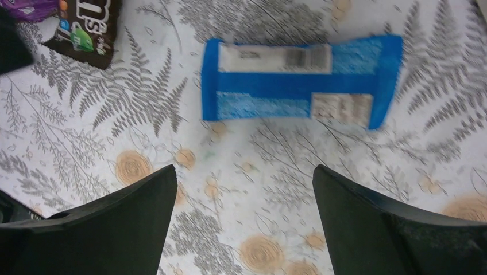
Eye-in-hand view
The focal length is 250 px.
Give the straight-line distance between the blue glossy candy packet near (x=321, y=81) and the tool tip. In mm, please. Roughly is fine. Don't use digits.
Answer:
Eighty millimetres
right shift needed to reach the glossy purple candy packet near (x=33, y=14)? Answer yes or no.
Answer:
No
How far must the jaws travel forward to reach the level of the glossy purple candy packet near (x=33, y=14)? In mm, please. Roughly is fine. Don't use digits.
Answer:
One hundred thirty-seven millimetres
